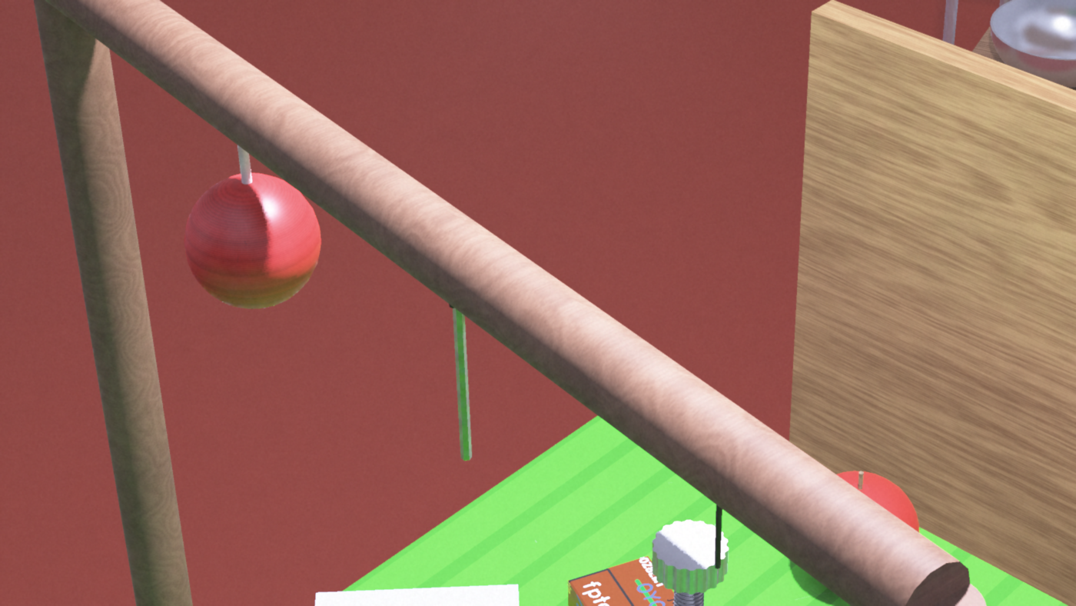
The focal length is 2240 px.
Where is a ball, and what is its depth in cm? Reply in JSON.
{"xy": [252, 241], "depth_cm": 68.6}
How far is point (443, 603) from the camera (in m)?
1.15
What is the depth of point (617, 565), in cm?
112.4
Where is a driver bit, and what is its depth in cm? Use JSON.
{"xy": [462, 384], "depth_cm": 63.1}
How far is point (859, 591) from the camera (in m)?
0.49
